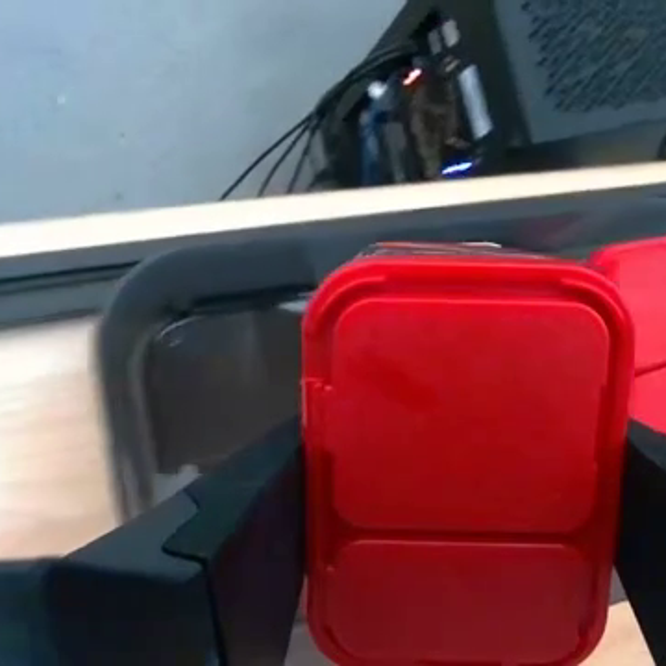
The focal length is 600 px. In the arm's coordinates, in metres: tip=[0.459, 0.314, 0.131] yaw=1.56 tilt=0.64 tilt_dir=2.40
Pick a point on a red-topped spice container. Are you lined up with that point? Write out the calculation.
Red-topped spice container: at (461, 463)
Where the gripper would land if it went straight down: (443, 443)
Error right in the picture: about -0.011 m (measured in the arm's xy plane; from this camera angle, the point appears right of the landing spot)
Error up in the picture: about -0.001 m
Picture right, in the arm's axes = (cos(yaw), sin(yaw)) = (cos(1.56), sin(1.56)) = (0.011, 1.000)
Picture up, in the arm's axes = (-sin(yaw), cos(yaw)) = (-1.000, 0.011)
Move = error right * picture right + error up * picture up = -0.011 * (0.011, 1.000) + (-0.001) * (-1.000, 0.011) = (0.001, -0.011) m
New position = tip + move = (0.459, 0.314) + (0.001, -0.011) = (0.460, 0.303) m
Length of the move = sqrt(0.001^2 + (-0.011)^2) = 0.011 m
Lined up (within 0.02 m)? 0.011 < 0.02, so yes
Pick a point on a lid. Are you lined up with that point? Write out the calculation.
Lid: at (317, 485)
Where the gripper would land if it went straight down: (443, 443)
Error right in the picture: about -0.029 m
Error up in the picture: about -0.004 m
Picture right, in the arm's axes = (cos(yaw), sin(yaw)) = (cos(1.56), sin(1.56)) = (0.011, 1.000)
Picture up, in the arm's axes = (-sin(yaw), cos(yaw)) = (-1.000, 0.011)
Move = error right * picture right + error up * picture up = -0.029 * (0.011, 1.000) + (-0.004) * (-1.000, 0.011) = (0.004, -0.029) m
New position = tip + move = (0.459, 0.314) + (0.004, -0.029) = (0.463, 0.285) m
Length of the move = sqrt(0.004^2 + (-0.029)^2) = 0.029 m
Lined up (within 0.02 m)? 0.029 >= 0.02, so no
